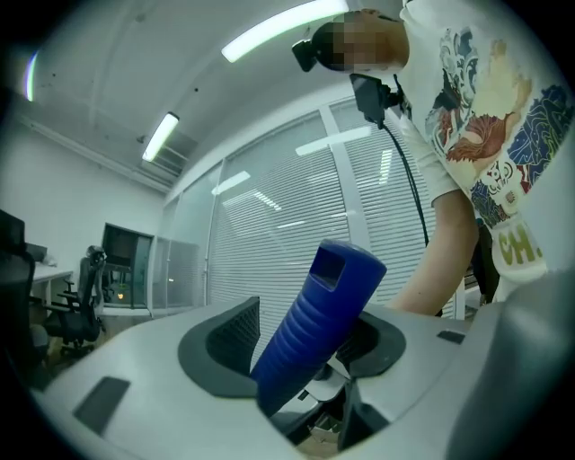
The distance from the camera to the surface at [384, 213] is 0.677 m.
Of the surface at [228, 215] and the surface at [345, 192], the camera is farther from the surface at [228, 215].
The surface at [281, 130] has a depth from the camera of 1.302 m.
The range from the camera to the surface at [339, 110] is 1.020 m.
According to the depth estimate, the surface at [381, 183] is 0.720 m from the camera.
